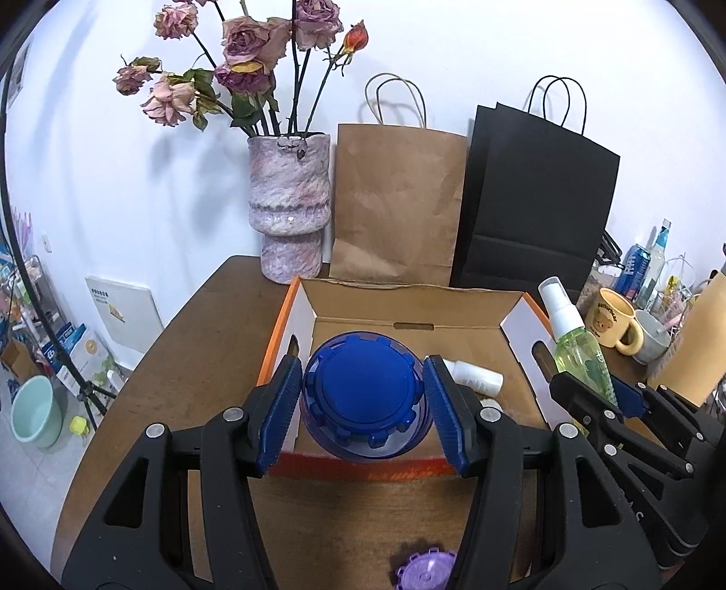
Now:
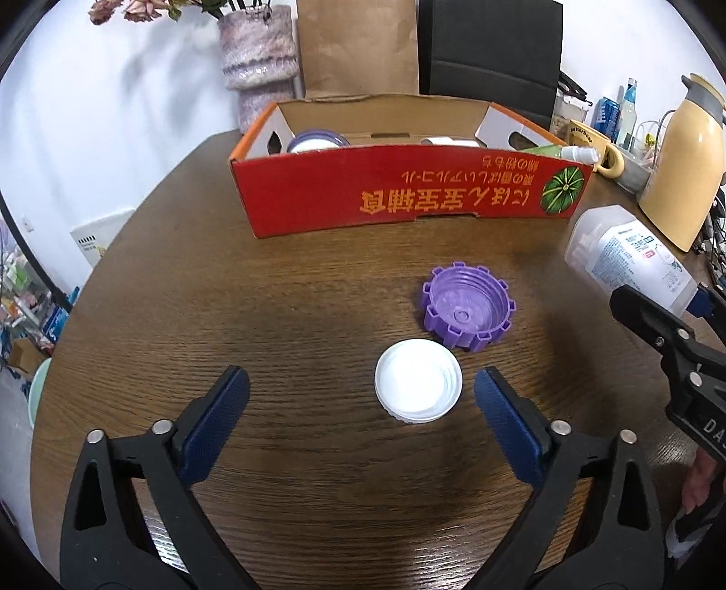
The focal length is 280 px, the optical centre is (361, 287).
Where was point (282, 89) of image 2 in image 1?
[309, 239]
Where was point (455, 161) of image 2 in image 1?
hidden
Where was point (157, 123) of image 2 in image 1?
[181, 218]
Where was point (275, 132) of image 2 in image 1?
[295, 336]
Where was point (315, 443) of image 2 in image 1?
out of view
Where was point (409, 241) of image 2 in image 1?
[402, 502]
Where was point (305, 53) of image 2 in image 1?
[340, 195]
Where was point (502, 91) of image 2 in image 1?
[538, 268]
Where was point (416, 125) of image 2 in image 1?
[442, 317]
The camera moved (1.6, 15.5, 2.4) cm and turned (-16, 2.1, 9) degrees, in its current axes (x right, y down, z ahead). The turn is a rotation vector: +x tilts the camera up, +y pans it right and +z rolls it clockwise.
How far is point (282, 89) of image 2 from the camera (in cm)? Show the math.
Match in image 1: (309, 239)
Lens distortion: too large to triangulate
Depth by eye: about 36.9 cm
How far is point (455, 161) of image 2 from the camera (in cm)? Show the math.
Match in image 1: hidden, so can't triangulate
Depth by eye: about 18.0 cm
